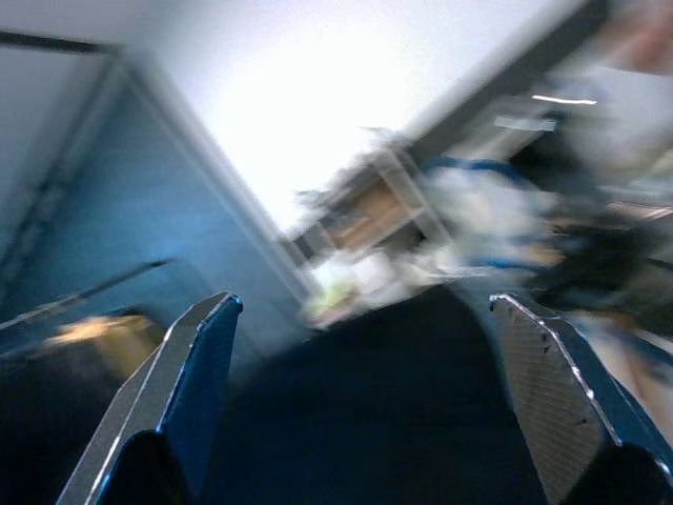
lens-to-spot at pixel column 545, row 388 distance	8.2 cm
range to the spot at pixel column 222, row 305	9.5 cm
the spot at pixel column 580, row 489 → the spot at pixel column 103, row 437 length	7.8 cm
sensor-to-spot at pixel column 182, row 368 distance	7.3 cm
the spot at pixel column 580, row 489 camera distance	7.1 cm
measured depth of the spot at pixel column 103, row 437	6.4 cm
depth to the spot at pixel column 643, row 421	6.3 cm
